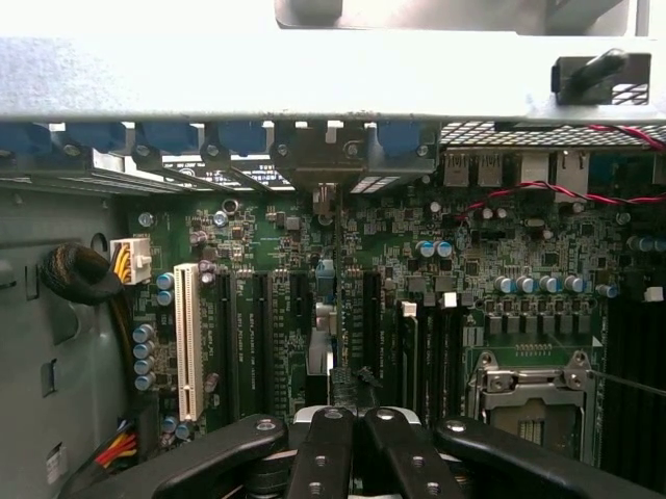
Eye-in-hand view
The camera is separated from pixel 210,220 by 22.8 centimeters.
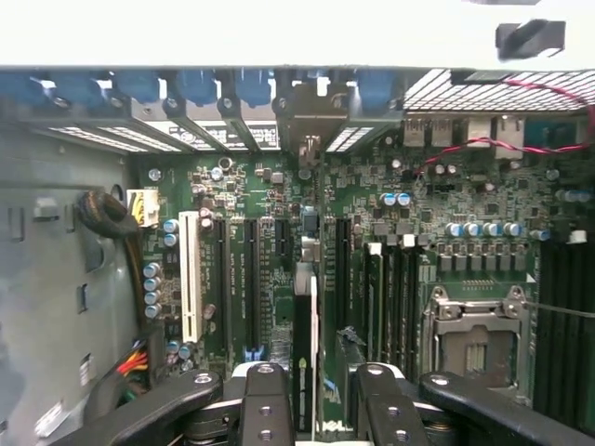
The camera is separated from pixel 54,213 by 16.7 centimeters.
